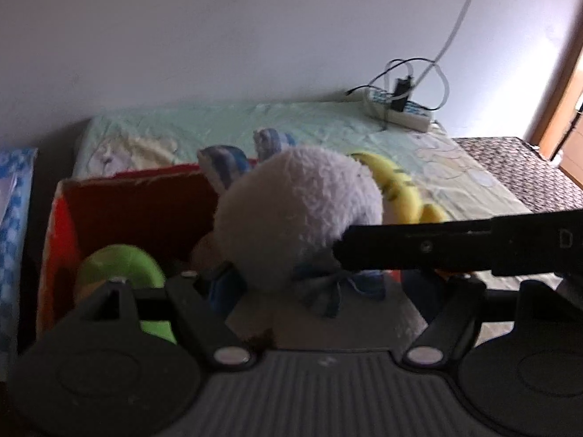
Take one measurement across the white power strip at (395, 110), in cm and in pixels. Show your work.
Physical size: about 15.8 cm
Edge pixels: (364, 99), (430, 123)
Apparent size = sqrt((430 - 364)^2 + (123 - 99)^2) = 70 px
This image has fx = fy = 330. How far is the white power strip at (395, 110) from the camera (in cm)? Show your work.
Depth = focal length * physical size / apparent size = 330 * 15.8 / 70 = 74.5 cm
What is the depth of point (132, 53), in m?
0.475
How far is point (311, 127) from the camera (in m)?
0.625
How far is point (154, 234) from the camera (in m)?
0.258
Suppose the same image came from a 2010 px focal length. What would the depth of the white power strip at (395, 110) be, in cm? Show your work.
Depth = focal length * physical size / apparent size = 2010 * 15.8 / 70 = 453.7 cm
